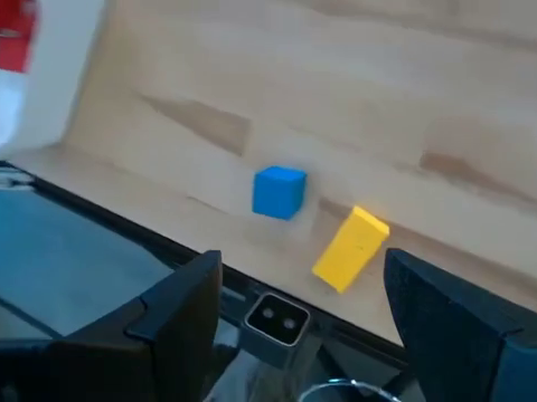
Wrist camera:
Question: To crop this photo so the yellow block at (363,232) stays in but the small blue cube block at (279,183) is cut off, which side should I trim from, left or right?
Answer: Left.

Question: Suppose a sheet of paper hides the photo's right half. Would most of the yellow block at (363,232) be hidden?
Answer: Yes.

